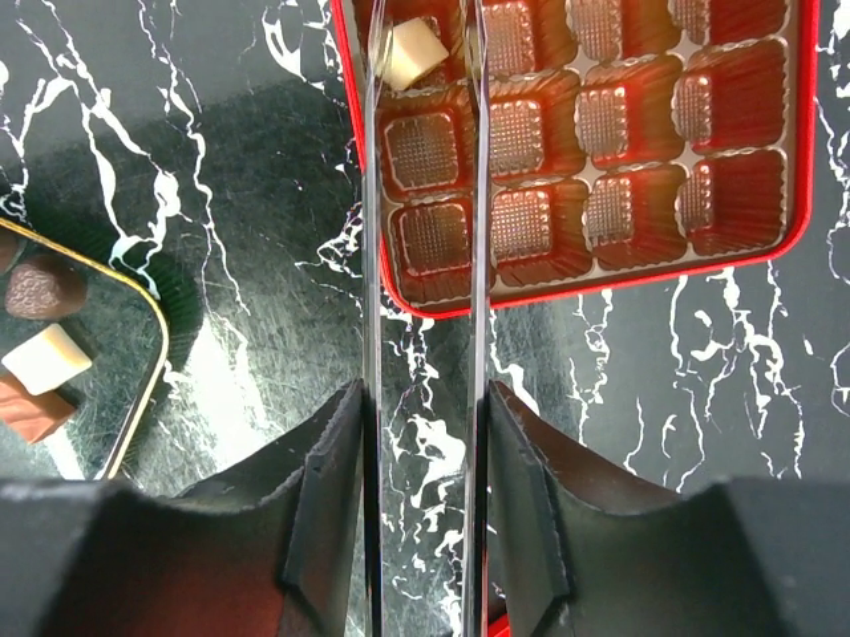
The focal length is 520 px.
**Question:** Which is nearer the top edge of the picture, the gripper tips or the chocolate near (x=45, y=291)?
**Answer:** the chocolate near (x=45, y=291)

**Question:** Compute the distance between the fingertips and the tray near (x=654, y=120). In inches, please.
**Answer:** ~6.9 inches

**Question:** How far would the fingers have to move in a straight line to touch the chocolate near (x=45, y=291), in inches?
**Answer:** ~7.9 inches

